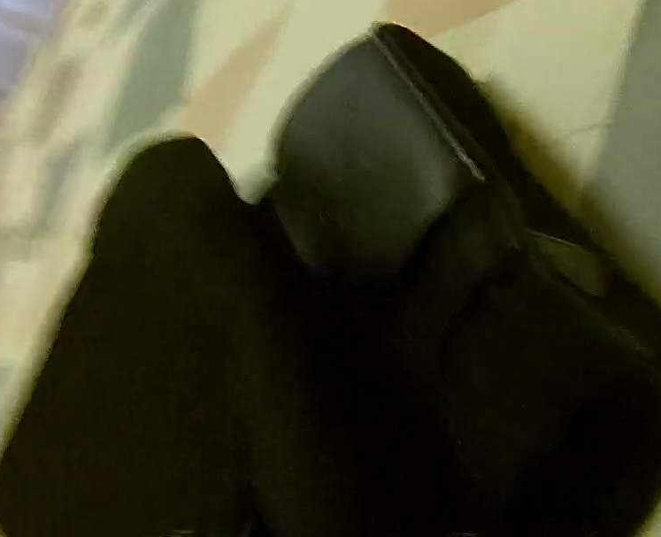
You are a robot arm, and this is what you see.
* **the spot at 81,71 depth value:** 79.8 cm
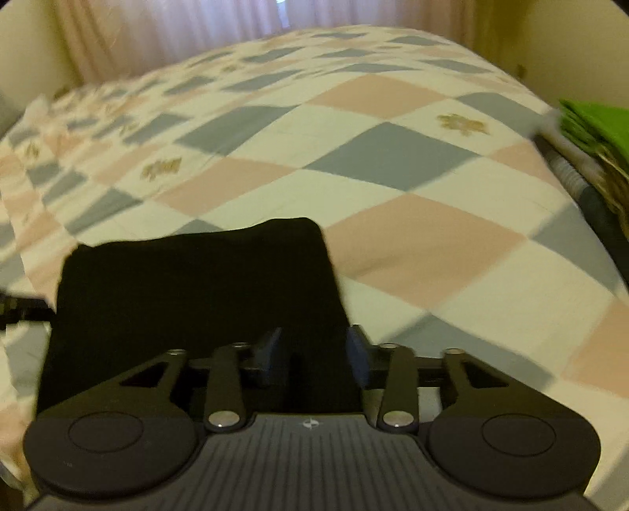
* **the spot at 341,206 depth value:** 29.4 cm
